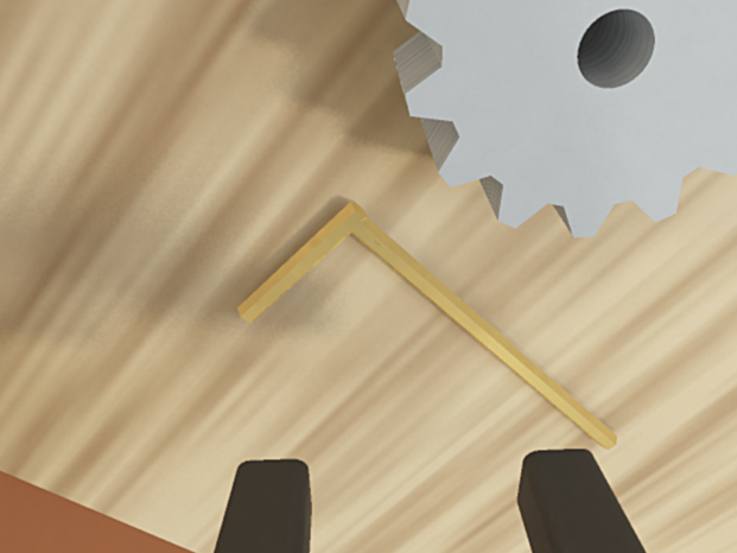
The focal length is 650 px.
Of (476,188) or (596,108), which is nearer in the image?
(596,108)

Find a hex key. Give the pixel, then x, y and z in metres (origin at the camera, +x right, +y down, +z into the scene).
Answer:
(433,292), at (0.011, 0.003, 0.111)

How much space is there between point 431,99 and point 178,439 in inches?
3.56

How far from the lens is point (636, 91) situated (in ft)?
0.252

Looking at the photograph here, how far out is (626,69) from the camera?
79mm

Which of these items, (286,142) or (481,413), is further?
(481,413)

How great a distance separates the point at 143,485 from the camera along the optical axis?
0.456 feet

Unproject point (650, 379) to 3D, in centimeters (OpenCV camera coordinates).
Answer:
(5.6, 2.0, 12.9)

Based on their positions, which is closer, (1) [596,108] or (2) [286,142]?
(1) [596,108]

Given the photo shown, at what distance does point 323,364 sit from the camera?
123 mm

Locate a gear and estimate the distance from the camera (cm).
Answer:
(564, 120), 7.8 cm

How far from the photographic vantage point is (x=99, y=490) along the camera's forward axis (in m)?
0.139

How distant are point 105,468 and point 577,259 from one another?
0.340 ft

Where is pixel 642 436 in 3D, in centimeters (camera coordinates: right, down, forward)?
(5.8, 3.4, 13.7)

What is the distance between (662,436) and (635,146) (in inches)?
3.19

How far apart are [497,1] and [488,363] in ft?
0.236

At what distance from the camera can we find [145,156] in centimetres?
10.0

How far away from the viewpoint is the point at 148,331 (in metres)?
0.117

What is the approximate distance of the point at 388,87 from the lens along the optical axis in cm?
9.6
